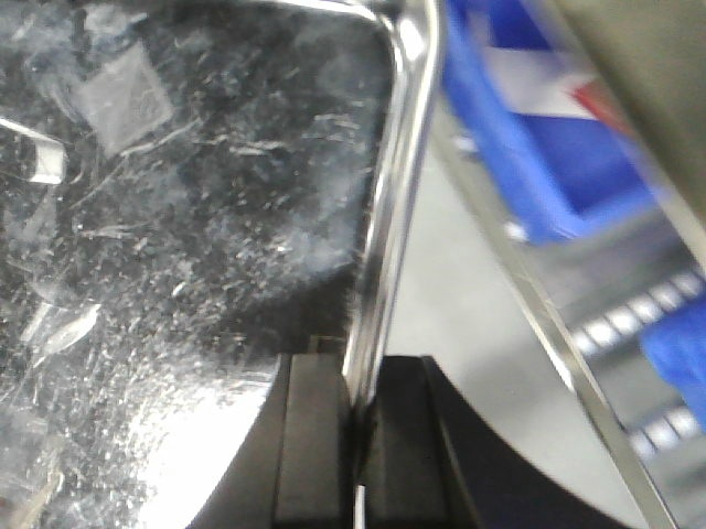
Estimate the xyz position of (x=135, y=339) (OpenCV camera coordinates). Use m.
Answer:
(-0.059, 0.026, 0.150)

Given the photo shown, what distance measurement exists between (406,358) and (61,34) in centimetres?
14.3

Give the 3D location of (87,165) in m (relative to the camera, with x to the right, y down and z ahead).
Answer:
(-0.077, -0.023, 0.160)

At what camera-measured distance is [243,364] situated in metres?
0.15

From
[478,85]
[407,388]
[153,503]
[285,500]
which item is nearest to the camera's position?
[285,500]

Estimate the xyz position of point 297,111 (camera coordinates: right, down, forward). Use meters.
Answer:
(-0.015, -0.037, 0.151)

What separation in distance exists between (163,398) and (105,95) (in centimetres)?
8.8

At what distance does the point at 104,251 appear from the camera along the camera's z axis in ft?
0.51

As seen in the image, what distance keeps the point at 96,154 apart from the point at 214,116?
0.122 feet

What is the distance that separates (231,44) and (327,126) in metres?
0.04

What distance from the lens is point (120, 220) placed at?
0.16 m

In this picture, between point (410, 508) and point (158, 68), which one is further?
point (158, 68)

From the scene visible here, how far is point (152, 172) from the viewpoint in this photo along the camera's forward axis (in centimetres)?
15.6

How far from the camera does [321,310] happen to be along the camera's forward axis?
14.3cm

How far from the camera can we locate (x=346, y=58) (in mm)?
149

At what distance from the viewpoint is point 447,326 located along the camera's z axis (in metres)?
1.00

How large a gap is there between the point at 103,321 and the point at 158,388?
0.084 feet

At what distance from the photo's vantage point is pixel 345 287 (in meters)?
0.14

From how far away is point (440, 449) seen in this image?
8.3 centimetres

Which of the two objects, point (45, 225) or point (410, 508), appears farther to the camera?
point (45, 225)

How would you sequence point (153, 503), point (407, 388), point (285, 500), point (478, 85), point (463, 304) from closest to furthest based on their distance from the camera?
point (285, 500) → point (407, 388) → point (153, 503) → point (478, 85) → point (463, 304)

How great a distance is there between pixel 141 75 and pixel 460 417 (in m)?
0.13

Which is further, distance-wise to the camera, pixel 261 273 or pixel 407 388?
pixel 261 273
